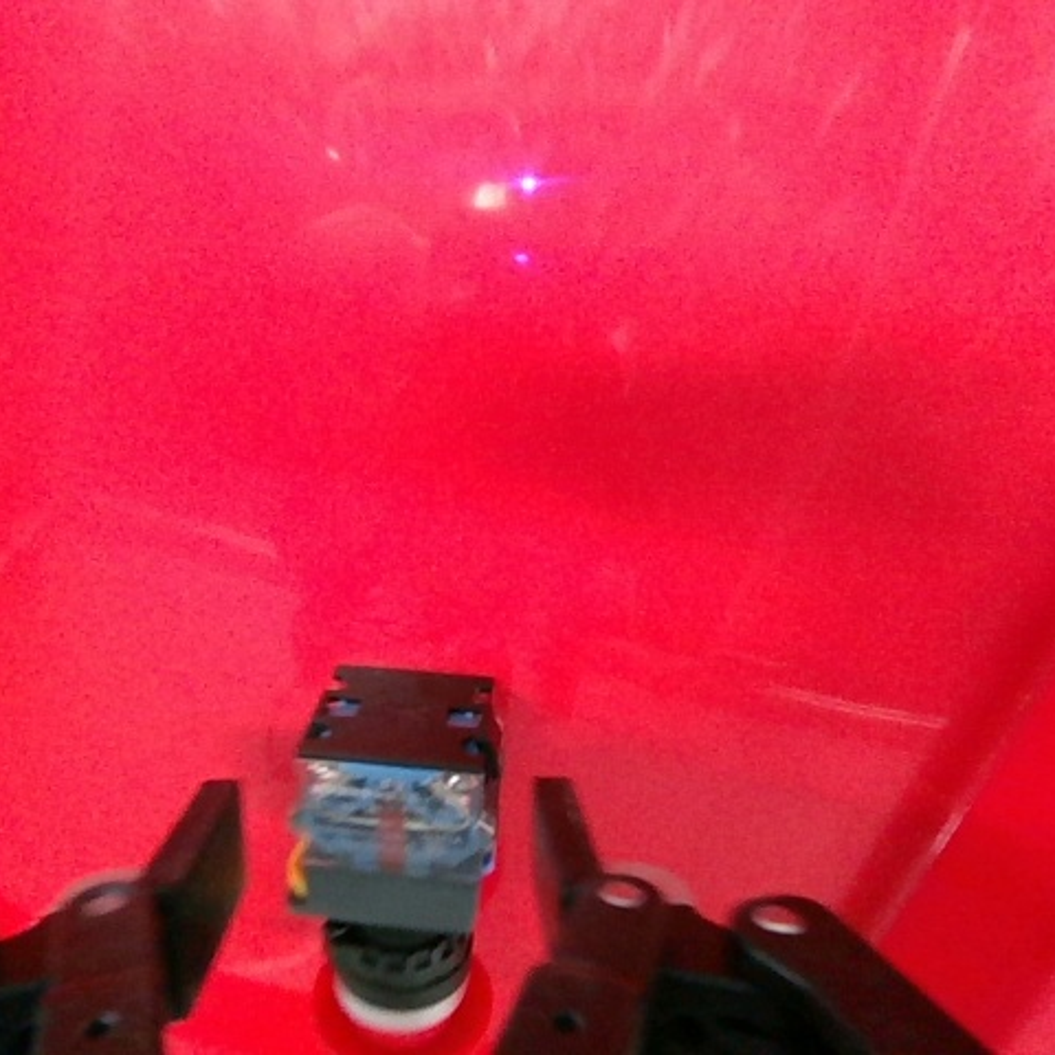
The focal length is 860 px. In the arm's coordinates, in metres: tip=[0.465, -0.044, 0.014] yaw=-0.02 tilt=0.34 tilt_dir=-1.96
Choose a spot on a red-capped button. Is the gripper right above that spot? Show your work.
Red-capped button: at (396, 814)
Going straight down, the gripper lands at: (388, 859)
Offset right in the picture ≈ 0.006 m
Offset up in the picture ≈ 0.027 m
Picture right, in the arm's axes = (cos(yaw), sin(yaw)) = (cos(-0.02), sin(-0.02)) = (1.000, -0.020)
Picture up, in the arm's axes = (-sin(yaw), cos(yaw)) = (0.020, 1.000)
Move = offset right × picture right + offset up × picture up = 0.006 × (1.000, -0.020) + 0.027 × (0.020, 1.000) = (0.007, 0.027) m
New position = tip + move = (0.465, -0.044) + (0.007, 0.027) = (0.472, -0.017) m
Distance to move = √(0.007² + 0.027²) = 0.028 m
Lined up (within 0.02 m)? 0.028 ≥ 0.02, so no
